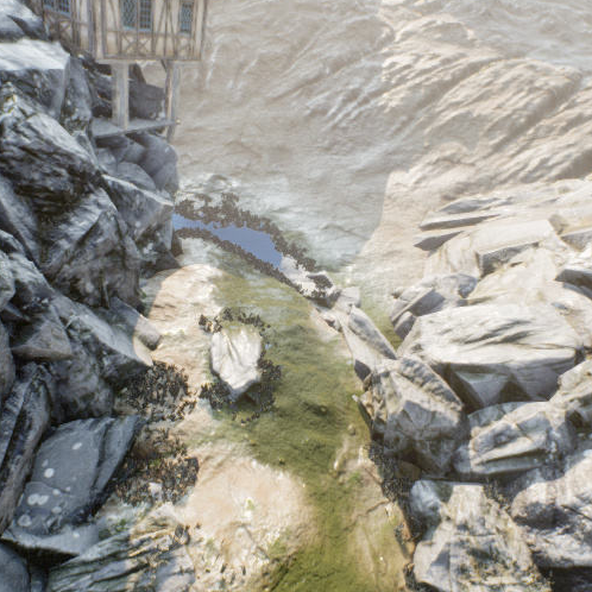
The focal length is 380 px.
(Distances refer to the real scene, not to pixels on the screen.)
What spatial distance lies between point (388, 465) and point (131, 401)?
348 inches

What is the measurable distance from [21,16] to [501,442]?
22.7 m

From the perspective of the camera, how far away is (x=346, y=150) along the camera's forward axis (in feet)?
113

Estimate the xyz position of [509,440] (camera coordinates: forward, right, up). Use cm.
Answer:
(1297, 697, -467)

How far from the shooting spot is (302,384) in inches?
597

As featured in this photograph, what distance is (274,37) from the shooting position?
42.6 meters

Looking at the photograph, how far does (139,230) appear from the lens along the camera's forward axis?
15424mm

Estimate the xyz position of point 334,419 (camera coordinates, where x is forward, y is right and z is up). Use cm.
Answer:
(1453, 142, -451)

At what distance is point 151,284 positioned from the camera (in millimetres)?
16805

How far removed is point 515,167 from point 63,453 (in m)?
35.5

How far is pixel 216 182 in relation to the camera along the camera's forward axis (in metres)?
29.4

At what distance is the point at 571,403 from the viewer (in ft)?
41.7

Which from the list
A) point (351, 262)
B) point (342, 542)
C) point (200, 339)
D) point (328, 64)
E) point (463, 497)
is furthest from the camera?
point (328, 64)

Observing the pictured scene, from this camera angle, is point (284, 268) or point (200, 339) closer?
point (200, 339)

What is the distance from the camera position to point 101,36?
1375 centimetres

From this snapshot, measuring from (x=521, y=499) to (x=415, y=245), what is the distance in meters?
17.6

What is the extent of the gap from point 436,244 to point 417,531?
18.7 metres

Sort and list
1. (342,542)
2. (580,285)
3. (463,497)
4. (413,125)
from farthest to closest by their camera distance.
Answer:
1. (413,125)
2. (580,285)
3. (463,497)
4. (342,542)

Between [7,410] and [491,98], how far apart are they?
44.5 metres

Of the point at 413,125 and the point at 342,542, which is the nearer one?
the point at 342,542

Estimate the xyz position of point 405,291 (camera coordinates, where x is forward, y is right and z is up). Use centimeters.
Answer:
(2196, 628, 31)

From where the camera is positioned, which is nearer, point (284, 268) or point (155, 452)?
point (155, 452)

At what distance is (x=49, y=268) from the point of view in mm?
9707
